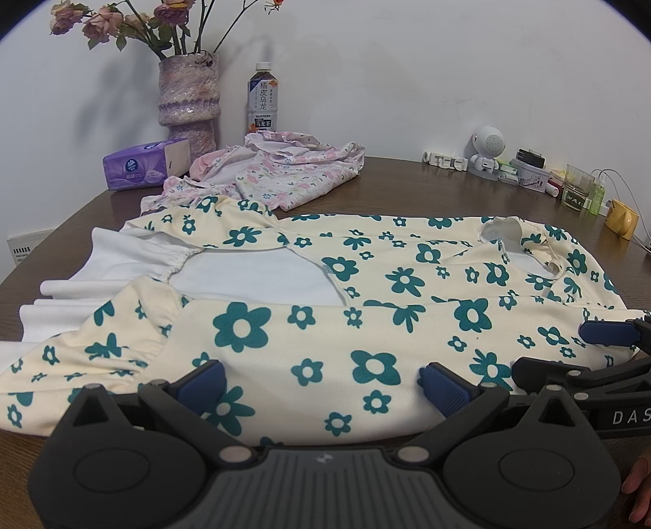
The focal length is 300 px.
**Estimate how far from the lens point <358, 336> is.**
Around 16.6 centimetres

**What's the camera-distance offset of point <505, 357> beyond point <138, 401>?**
Around 8.3 centimetres

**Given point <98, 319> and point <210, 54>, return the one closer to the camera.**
Point <98, 319>

